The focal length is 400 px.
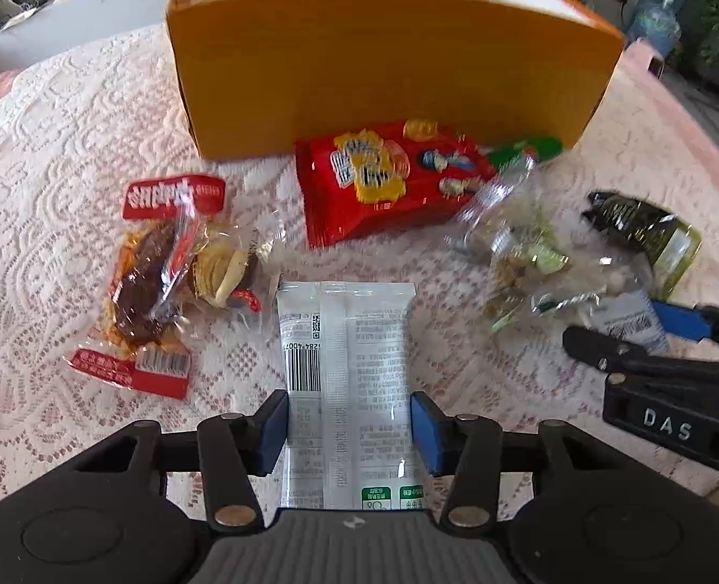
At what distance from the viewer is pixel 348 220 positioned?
202 millimetres

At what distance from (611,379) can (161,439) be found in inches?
6.10

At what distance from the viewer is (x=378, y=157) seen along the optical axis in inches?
8.74

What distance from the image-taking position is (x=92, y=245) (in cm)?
21.0

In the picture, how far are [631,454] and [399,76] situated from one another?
0.253 metres

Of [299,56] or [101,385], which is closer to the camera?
[101,385]

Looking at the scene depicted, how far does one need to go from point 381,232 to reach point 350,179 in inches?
1.38

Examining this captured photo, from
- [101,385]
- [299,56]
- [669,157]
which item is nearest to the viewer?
[101,385]

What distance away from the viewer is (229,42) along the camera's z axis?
172 millimetres

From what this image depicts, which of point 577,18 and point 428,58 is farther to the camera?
point 577,18

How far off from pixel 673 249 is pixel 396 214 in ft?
0.680

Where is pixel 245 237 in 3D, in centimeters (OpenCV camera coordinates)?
(-6.4, -3.1, 21.8)

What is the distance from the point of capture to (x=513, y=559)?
48 mm

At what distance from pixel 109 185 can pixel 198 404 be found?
0.581 feet

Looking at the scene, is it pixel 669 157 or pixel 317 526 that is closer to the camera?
pixel 317 526

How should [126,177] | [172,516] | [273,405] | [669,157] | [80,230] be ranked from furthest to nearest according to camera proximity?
[669,157], [126,177], [80,230], [273,405], [172,516]

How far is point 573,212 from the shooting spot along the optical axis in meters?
0.249

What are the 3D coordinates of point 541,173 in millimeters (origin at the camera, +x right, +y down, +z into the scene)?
(136, -90, 266)

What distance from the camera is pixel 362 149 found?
0.226 m

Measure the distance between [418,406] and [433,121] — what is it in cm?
19.3

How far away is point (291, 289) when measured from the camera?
0.534 ft

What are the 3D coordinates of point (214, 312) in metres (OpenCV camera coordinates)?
(-0.074, 0.010, 0.193)

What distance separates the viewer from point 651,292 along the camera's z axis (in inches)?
8.53
